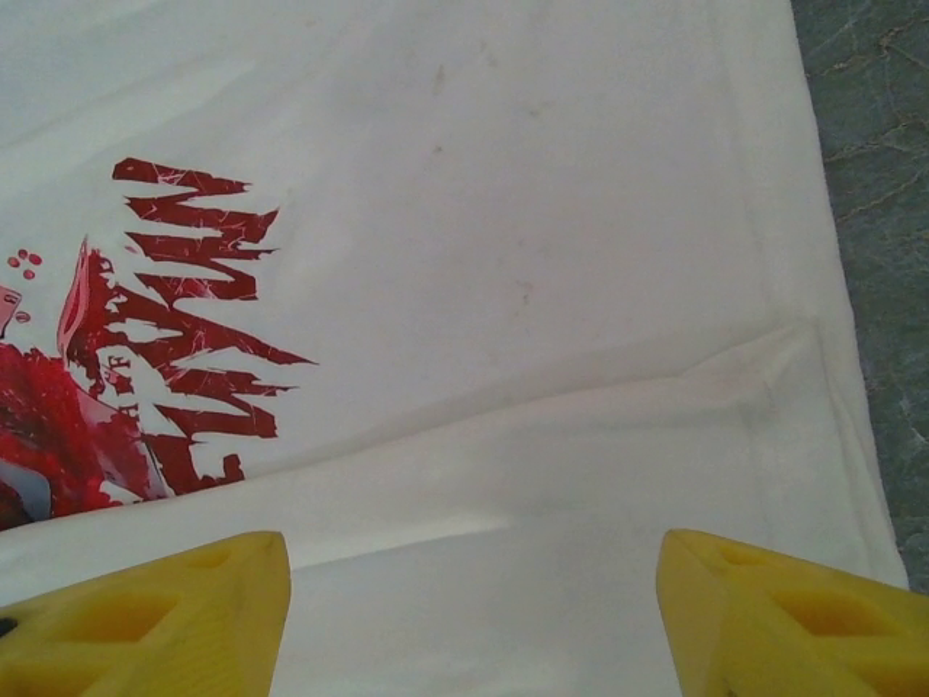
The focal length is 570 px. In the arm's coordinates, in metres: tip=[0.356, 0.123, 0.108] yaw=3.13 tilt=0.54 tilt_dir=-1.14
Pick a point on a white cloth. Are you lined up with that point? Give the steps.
White cloth: at (553, 269)
Going straight down, the gripper lands at: (542, 464)
Error right in the picture: about 0.004 m
Error up in the picture: about 0.061 m
Picture right, in the arm's axes = (cos(yaw), sin(yaw)) = (cos(3.13), sin(3.13)) = (-1.000, 0.012)
Picture up, in the arm's axes = (-sin(yaw), cos(yaw)) = (-0.012, -1.000)
Move = error right * picture right + error up * picture up = 0.004 * (-1.000, 0.012) + 0.061 * (-0.012, -1.000) = (-0.005, -0.061) m
Goal = tip + move = (0.356, 0.123) + (-0.005, -0.061) = (0.351, 0.062) m
Distance to move = sqrt((-0.005)^2 + (-0.061)^2) = 0.061 m
Lined up (within 0.02 m)? 0.061 >= 0.02, so no
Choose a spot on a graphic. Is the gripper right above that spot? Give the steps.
Graphic: at (79, 450)
Going straight down, the gripper lands at: (542, 464)
Error right in the picture: about -0.175 m
Error up in the picture: about -0.002 m
Picture right, in the arm's axes = (cos(yaw), sin(yaw)) = (cos(3.13), sin(3.13)) = (-1.000, 0.012)
Picture up, in the arm's axes = (-sin(yaw), cos(yaw)) = (-0.012, -1.000)
Move = error right * picture right + error up * picture up = -0.175 * (-1.000, 0.012) + (-0.002) * (-0.012, -1.000) = (0.175, 0.000) m
Goal = tip + move = (0.356, 0.123) + (0.175, 0.000) = (0.531, 0.123) m
Distance to move = sqrt(0.175^2 + 0.000^2) = 0.175 m
Lined up (within 0.02 m)? 0.175 >= 0.02, so no
